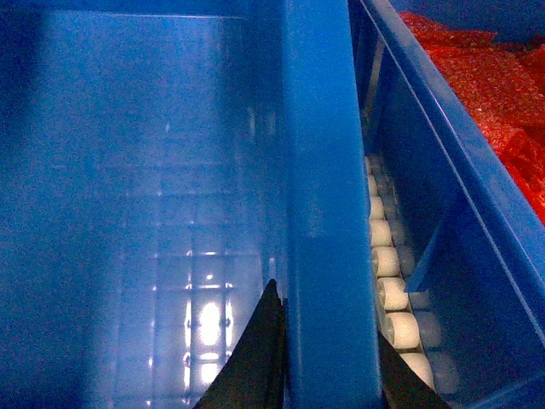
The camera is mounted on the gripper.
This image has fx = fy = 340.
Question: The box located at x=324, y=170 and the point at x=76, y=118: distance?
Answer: 0.233 m.

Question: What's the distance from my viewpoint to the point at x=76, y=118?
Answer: 0.237 m.

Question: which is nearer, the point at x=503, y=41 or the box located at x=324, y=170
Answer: The box located at x=324, y=170.

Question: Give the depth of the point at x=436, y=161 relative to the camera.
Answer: 0.190 m.

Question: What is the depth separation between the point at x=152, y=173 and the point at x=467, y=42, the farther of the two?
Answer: 0.223 m.

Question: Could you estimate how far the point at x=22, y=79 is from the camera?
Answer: 0.247 m.

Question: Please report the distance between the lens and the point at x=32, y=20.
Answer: 0.268 m.

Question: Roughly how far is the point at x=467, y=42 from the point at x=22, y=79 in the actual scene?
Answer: 0.501 m.

